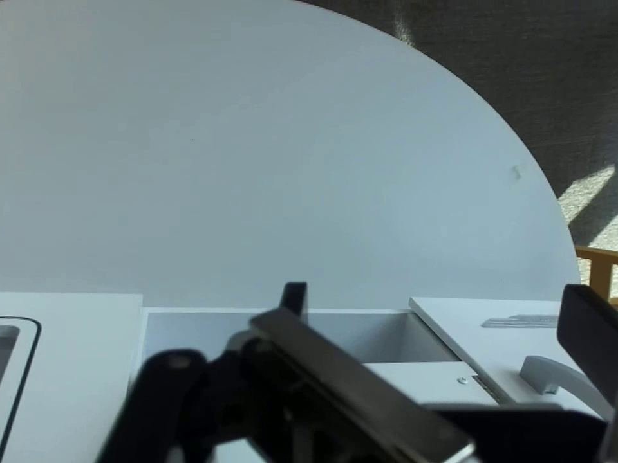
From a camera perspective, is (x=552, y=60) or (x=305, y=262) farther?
(x=552, y=60)

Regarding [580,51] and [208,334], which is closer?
[208,334]

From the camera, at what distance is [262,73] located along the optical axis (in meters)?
0.436

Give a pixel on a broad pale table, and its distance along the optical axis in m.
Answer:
(242, 161), 0.453 m

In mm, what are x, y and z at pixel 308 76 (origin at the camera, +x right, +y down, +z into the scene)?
(0, -145, 446)

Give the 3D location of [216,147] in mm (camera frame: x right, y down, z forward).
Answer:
(-84, -77, 444)

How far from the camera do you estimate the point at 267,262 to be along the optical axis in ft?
1.596

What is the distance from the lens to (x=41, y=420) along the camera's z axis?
252 millimetres

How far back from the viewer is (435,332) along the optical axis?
41.6cm

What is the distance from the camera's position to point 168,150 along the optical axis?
43.5 cm

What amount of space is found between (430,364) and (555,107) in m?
1.272

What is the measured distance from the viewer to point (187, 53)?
1.368ft

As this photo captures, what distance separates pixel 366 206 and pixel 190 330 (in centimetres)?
21.2

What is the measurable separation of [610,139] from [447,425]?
168.2 centimetres

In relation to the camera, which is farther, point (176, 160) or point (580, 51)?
point (580, 51)

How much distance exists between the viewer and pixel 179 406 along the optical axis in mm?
89

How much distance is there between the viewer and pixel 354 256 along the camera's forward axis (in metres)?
0.508

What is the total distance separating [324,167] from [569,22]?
1.201 metres
